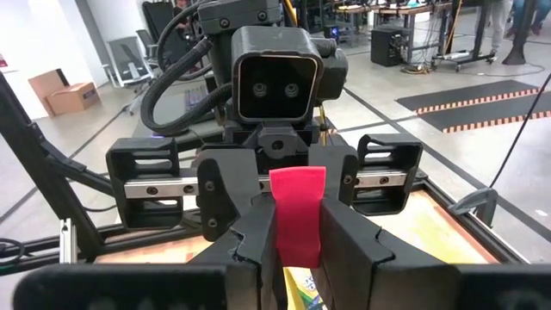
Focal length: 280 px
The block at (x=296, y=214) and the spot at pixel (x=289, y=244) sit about 1.2 cm from each other.
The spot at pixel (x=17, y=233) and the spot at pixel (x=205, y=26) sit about 276.5 cm from each other.
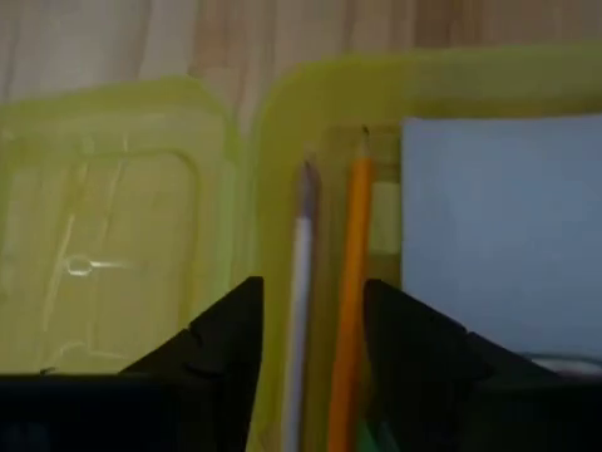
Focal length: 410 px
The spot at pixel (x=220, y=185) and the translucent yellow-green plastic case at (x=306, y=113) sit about 4.3 cm from each other.
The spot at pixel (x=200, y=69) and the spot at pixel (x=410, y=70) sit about 8.6 cm from each other.
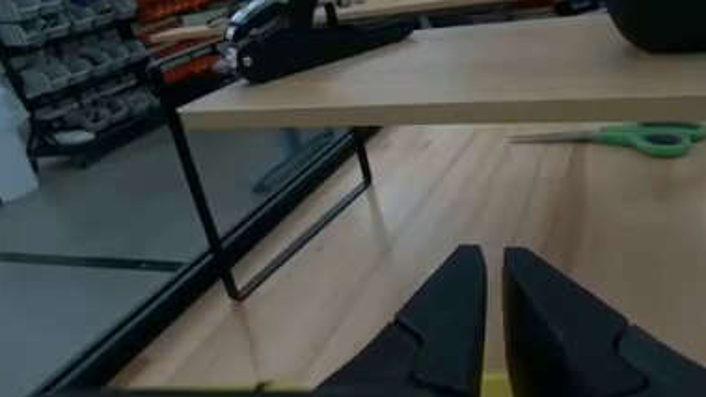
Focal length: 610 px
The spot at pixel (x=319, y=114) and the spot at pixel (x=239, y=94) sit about 9.4 cm from each other.
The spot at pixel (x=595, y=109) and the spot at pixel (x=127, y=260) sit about 256.2 cm from each other.
